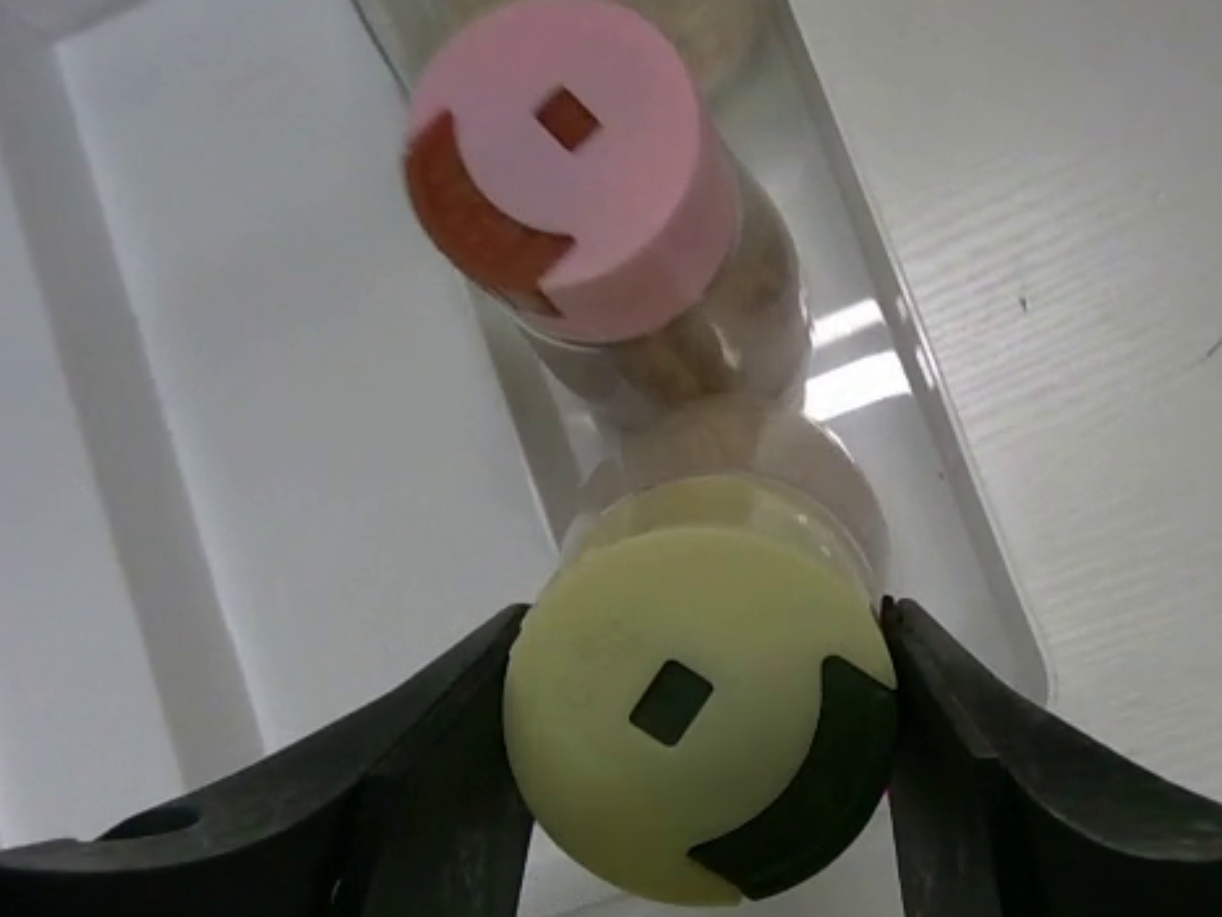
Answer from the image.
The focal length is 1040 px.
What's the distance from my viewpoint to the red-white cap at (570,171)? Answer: approximately 14.9 centimetres
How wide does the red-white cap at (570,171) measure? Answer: approximately 4.4 centimetres
